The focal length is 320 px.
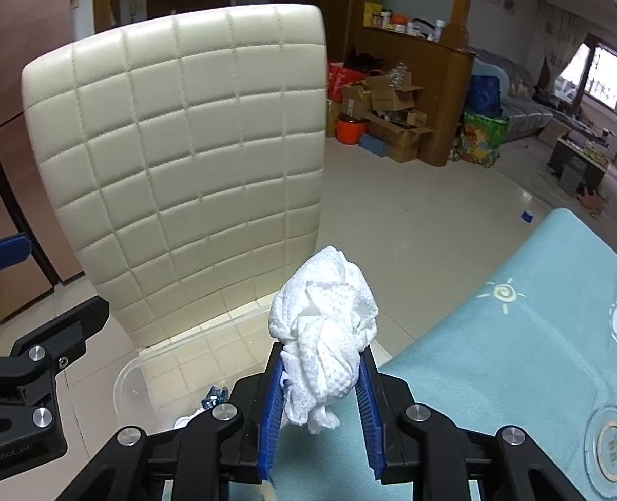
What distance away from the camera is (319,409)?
0.103 m

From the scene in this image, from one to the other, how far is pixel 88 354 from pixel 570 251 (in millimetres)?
1382

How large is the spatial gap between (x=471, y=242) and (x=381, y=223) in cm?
49.6

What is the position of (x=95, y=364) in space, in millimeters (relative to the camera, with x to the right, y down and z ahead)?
(-788, 396, 911)

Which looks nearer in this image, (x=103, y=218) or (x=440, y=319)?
(x=103, y=218)

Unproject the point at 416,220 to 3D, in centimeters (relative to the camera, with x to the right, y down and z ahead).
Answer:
(56.3, -16.1, 159.0)

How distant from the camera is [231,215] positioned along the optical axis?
1.510 feet

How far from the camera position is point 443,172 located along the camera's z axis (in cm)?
202.8

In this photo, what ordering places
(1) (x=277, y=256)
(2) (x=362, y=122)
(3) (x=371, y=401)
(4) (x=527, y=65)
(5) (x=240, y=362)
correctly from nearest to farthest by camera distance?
1. (3) (x=371, y=401)
2. (5) (x=240, y=362)
3. (1) (x=277, y=256)
4. (2) (x=362, y=122)
5. (4) (x=527, y=65)

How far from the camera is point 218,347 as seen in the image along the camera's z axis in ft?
1.729

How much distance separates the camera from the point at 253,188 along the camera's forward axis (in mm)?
452

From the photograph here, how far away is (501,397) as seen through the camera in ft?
0.565

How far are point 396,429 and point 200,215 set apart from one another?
0.415 meters

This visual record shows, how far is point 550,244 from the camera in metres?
0.305

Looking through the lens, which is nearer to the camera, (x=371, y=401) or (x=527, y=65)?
(x=371, y=401)

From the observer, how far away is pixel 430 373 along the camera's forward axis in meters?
0.189

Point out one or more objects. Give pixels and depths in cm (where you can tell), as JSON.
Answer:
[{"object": "round clear coaster", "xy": [614, 449]}, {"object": "white tissue wad", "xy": [322, 333], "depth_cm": 11.1}, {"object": "teal tablecloth", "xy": [542, 340], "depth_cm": 20.6}]

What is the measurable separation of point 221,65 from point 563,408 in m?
0.489
